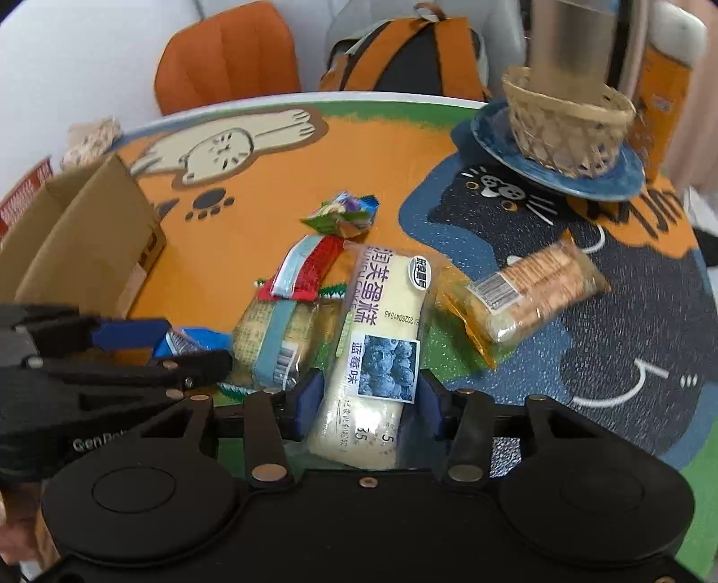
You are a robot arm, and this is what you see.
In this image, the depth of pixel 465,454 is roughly 6.3 centimetres.
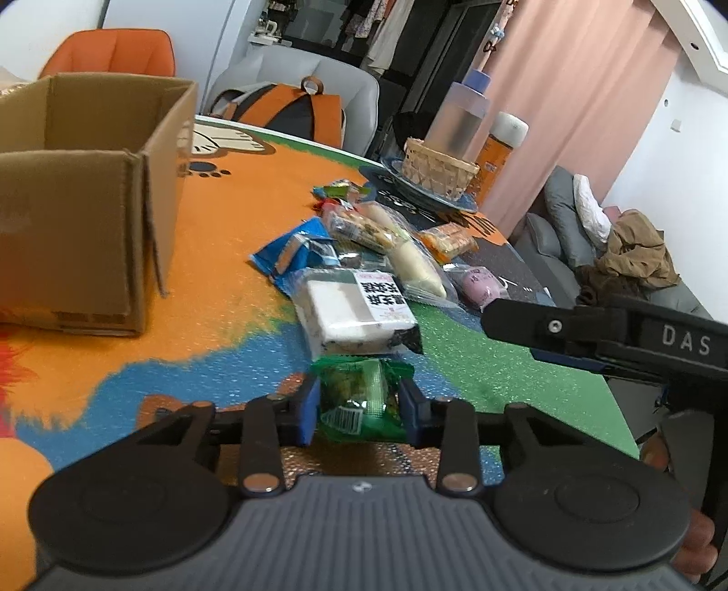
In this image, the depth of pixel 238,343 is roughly 17.8 centimetres.
